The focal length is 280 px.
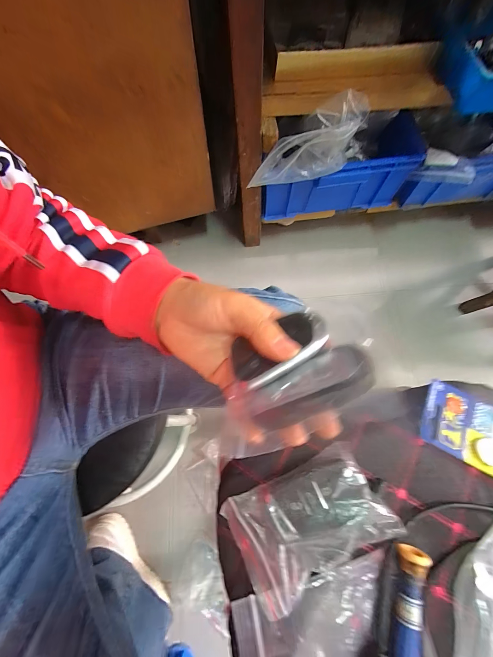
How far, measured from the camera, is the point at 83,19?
12.13 inches

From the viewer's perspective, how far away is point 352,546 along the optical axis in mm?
182

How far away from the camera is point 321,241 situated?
0.82 metres

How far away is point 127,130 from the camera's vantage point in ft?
1.40

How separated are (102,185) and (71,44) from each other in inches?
8.08

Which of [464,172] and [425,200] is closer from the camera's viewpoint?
[464,172]

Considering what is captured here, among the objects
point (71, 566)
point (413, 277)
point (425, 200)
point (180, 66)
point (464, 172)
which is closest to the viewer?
point (71, 566)

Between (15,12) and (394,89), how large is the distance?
537 millimetres

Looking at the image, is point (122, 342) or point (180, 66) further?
point (180, 66)

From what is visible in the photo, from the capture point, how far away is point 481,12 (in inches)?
18.91

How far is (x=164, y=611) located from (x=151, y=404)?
438 millimetres

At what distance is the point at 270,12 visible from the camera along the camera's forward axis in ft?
1.38

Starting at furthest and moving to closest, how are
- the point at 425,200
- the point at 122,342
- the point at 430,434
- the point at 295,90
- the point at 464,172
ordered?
the point at 425,200 → the point at 464,172 → the point at 295,90 → the point at 122,342 → the point at 430,434

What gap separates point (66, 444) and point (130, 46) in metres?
0.50

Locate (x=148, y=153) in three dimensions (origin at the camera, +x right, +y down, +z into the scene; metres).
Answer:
(-0.168, -0.302, 0.467)

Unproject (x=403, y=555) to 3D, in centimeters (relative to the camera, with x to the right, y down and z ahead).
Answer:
(10.2, 14.6, 18.5)

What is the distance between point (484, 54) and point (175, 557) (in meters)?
1.08

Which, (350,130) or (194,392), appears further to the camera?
(350,130)

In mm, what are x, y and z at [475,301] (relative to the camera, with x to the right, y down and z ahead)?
(583, -71, 698)

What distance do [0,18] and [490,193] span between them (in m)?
0.95

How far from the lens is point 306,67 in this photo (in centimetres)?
44.2

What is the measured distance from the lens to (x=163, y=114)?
1.391 feet

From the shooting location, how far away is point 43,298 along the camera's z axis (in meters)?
0.26
